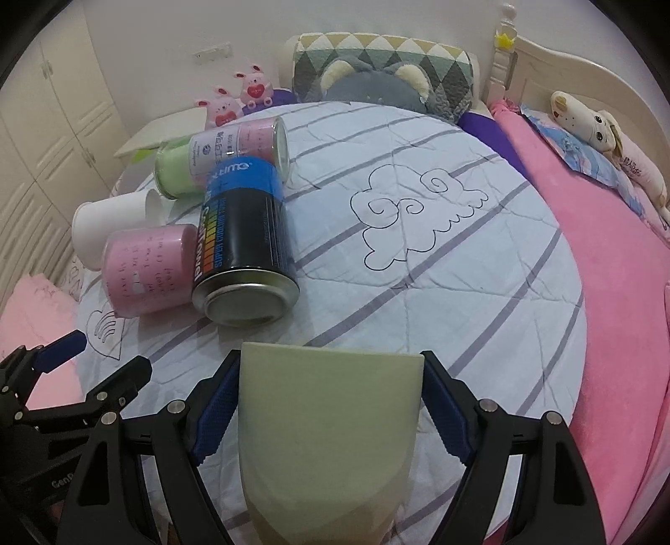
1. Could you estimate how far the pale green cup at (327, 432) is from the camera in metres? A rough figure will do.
0.09 m.
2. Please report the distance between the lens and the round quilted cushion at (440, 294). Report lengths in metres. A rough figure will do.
0.17 m.
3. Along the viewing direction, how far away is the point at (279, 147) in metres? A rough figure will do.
0.20 m.
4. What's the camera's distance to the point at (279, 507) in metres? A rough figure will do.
0.08 m.
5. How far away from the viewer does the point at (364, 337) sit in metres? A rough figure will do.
0.16 m.
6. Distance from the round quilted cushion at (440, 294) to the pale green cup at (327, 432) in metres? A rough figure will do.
0.12 m.
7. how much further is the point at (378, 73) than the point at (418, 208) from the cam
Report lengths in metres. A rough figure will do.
0.39 m.
